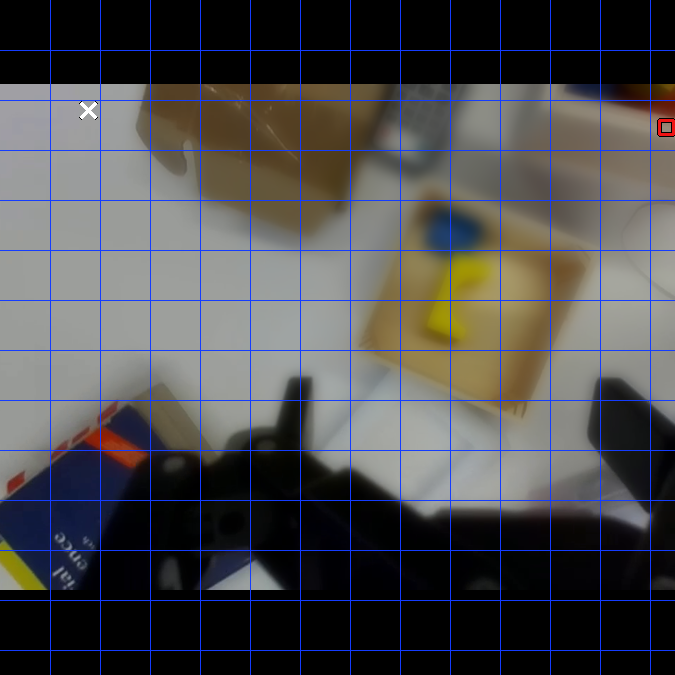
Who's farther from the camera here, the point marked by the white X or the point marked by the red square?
the point marked by the white X

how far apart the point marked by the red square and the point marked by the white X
44.2 cm

